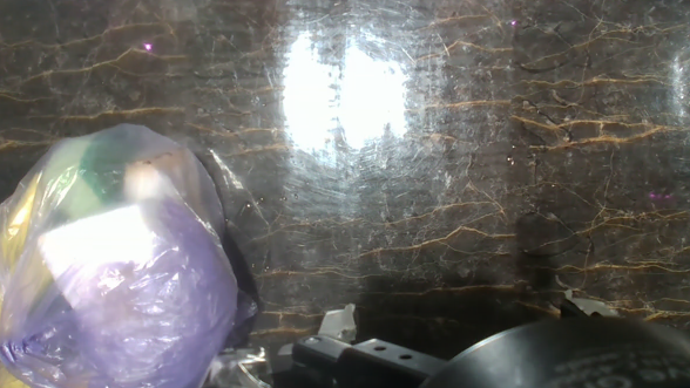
Give me the depth of pixel (262, 236). 0.428 m.
What distance separates pixel (48, 93) from the camera? 0.432 m.
Which would the camera see as farther away: pixel (65, 81) or pixel (130, 252)? Pixel (65, 81).
How far from pixel (304, 319) is pixel (291, 184)? 0.109 m.
What's the depth of pixel (304, 319) in this frame? 0.429 m.
Give the depth of pixel (634, 90) relative to the camera. 0.409 m.
From where this photo was taken, how far away is pixel (291, 184)? 0.426 m.
